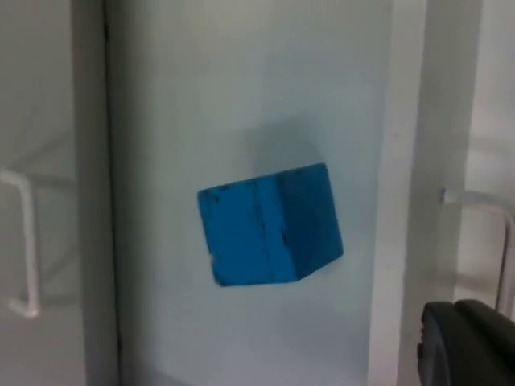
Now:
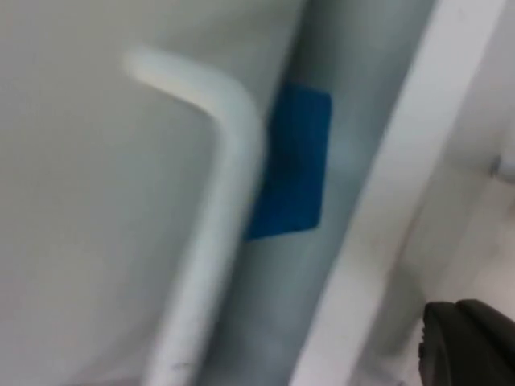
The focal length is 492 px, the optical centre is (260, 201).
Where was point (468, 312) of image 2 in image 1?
on the gripper
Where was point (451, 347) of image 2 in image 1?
on the gripper
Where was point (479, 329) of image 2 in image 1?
on the gripper
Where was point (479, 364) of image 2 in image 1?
on the gripper
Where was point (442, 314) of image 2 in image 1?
on the gripper
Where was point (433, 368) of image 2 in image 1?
on the gripper
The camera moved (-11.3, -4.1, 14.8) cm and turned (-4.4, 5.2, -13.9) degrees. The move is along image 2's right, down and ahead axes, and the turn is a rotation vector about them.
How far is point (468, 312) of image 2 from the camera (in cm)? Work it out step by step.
Match in image 1: it moves with the camera, so can't triangulate
Depth ~ 10.9 cm
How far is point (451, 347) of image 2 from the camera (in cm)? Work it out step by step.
Match in image 1: it moves with the camera, so can't triangulate
Depth ~ 9.4 cm
